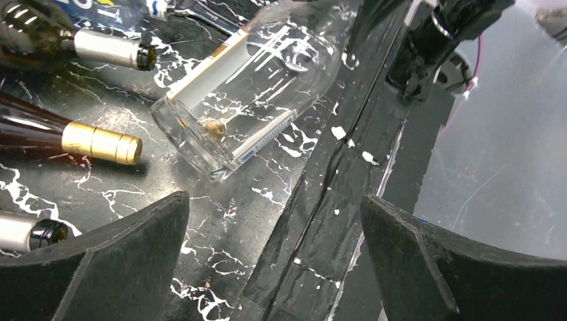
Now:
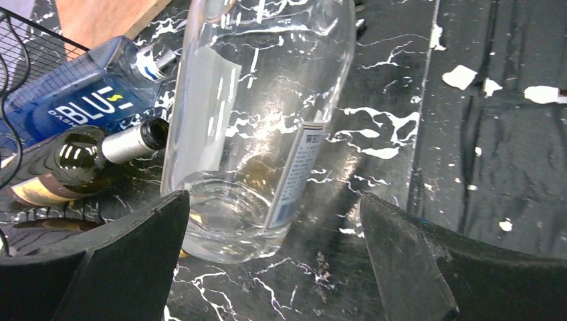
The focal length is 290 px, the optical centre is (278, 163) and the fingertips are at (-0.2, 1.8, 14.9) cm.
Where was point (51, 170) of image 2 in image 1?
out of view
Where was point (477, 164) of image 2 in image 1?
[334, 177]
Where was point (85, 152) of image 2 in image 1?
[39, 24]
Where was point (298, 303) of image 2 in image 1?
[204, 229]
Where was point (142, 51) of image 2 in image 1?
out of view
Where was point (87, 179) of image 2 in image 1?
[24, 49]
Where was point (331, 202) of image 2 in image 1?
[252, 169]
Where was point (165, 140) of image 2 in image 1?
[152, 67]
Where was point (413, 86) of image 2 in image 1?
[319, 125]
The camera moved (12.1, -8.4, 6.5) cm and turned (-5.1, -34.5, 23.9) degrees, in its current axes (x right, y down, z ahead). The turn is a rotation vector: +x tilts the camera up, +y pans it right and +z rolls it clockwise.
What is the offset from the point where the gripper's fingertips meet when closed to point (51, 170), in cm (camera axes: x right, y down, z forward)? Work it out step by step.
In image 1: out of view, so can't triangulate
Depth ≈ 28.6 cm
Right of the camera ≈ -22.8 cm
Down from the camera ≈ 0.8 cm
From the fingertips = (right, down, depth) − fingertips = (-22.8, 0.8, 28.6) − (-0.2, 1.8, 14.9) = (-22.6, -1.0, 13.7) cm
If I closed now, would that point be between the fingertips? no
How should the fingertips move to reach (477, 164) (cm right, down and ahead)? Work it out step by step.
In image 1: (334, 177)
Lens distortion: small
Corrected for the turn = (334, 177) rotated by (5.1, 34.5, -23.9) degrees = (561, 71)
Disparity in y = 71 − 164 = -93 px
Pixels from centre = 71 − 163 = -92 px
Depth = (focal length × move down − pixels from centre × move ahead) / disparity = (290 × (-8.4) − (-92) × 6.5) / (-93) = (-2436 − (-598)) / (-93) = -1838 / (-93) = 19.8 cm
Right of the camera ≈ 13.8 cm
Down from the camera ≈ 0.1 cm
From the fingertips = (right, down, depth) − fingertips = (13.8, 0.1, 19.8) − (-0.2, 1.8, 14.9) = (14.0, -1.7, 4.9) cm
If I closed now, would that point be between the fingertips? no
